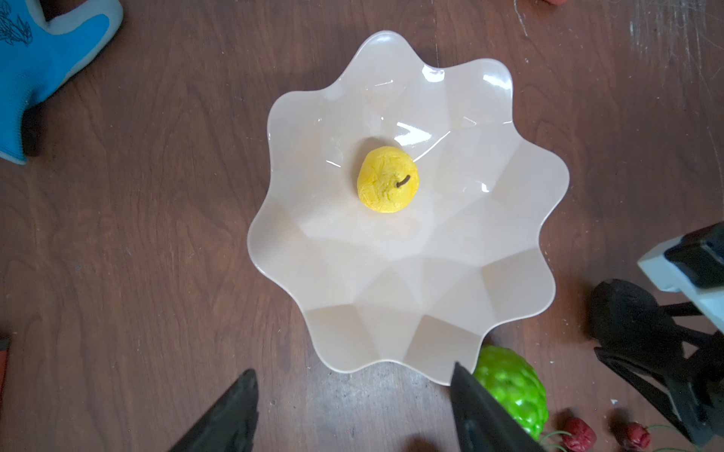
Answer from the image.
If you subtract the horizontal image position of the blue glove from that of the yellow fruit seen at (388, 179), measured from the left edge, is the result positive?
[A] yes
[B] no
A
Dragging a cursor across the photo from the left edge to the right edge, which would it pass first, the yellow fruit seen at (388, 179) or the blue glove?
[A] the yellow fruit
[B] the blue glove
B
